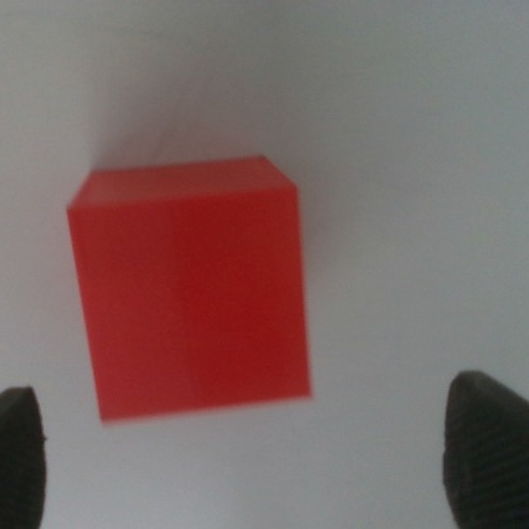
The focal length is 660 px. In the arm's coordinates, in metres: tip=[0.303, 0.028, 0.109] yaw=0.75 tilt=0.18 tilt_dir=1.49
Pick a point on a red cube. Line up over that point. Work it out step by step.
Red cube: at (188, 290)
Spot straight below the gripper: (229, 380)
Offset right in the image ≈ -0.008 m
Offset up in the image ≈ 0.021 m
Image right, in the arm's axes = (cos(yaw), sin(yaw)) = (cos(0.75), sin(0.75)) = (0.732, 0.682)
Image up, in the arm's axes = (-sin(yaw), cos(yaw)) = (-0.682, 0.732)
Move = offset right · image right + offset up · image up = -0.008 · (0.732, 0.682) + 0.021 · (-0.682, 0.732) = (-0.020, 0.010) m
New position = tip + move = (0.303, 0.028) + (-0.020, 0.010) = (0.283, 0.038) m
Distance to move = √((-0.020)² + 0.010²) = 0.022 m
Lined up before moving (within 0.02 m)? 0.022 ≥ 0.02, so no
